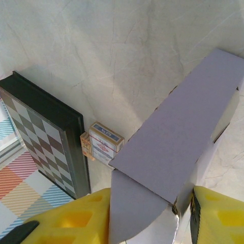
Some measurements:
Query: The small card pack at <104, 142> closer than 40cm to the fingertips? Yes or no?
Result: Yes
